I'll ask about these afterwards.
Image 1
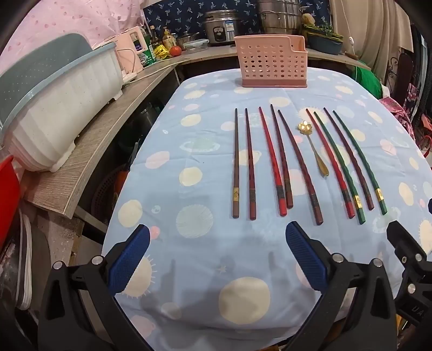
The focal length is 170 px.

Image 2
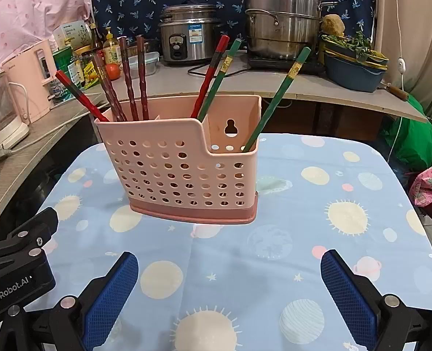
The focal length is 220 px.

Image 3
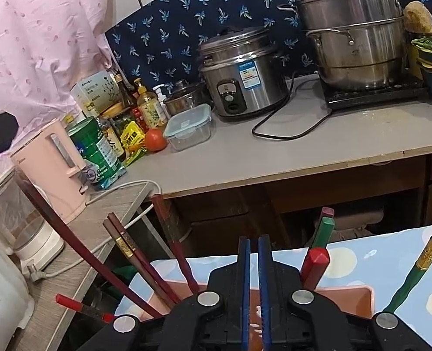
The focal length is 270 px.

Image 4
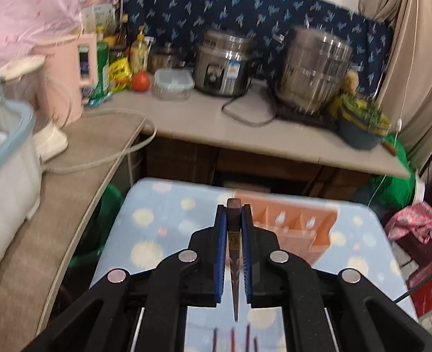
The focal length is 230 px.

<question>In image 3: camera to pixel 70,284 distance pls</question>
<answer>424 mm, roughly.</answer>
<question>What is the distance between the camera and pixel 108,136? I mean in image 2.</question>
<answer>Estimated at 237 mm.</answer>
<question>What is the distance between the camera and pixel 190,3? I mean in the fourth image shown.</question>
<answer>It's 889 mm away.</answer>
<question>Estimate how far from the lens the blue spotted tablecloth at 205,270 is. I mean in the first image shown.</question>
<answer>158 mm, roughly.</answer>
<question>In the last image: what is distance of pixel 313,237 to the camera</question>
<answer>Its depth is about 329 mm.</answer>
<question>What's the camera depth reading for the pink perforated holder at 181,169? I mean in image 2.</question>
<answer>The depth is 242 mm.</answer>
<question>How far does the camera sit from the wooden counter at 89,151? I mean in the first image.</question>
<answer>Looks like 242 mm.</answer>
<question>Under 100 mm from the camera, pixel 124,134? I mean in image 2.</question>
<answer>no</answer>
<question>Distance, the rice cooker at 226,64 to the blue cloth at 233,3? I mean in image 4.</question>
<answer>Around 384 mm.</answer>
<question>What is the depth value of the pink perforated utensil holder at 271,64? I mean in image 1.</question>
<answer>It's 335 mm away.</answer>
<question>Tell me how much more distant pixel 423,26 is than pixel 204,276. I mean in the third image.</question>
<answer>85 mm.</answer>
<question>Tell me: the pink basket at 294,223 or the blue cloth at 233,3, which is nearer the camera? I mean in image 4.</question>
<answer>The pink basket, I think.</answer>
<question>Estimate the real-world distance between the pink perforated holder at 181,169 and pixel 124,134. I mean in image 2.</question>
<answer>My estimate is 74 mm.</answer>
